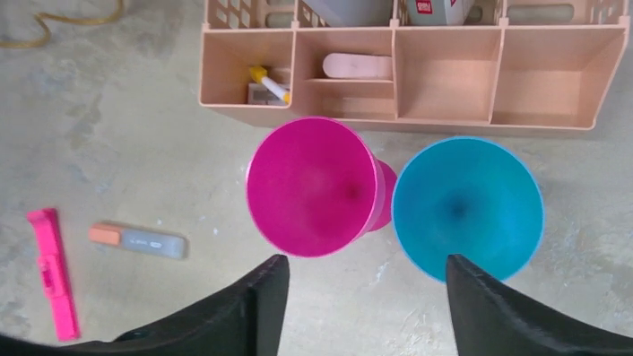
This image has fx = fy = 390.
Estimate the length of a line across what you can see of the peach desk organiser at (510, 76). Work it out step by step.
Real size ≈ 32.8 cm
Opposite edges: (201, 67), (616, 67)
Size in the image = 616 - 201 = 415 px
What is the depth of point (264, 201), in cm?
25.2
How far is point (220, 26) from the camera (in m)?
0.338
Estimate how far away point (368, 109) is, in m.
0.380
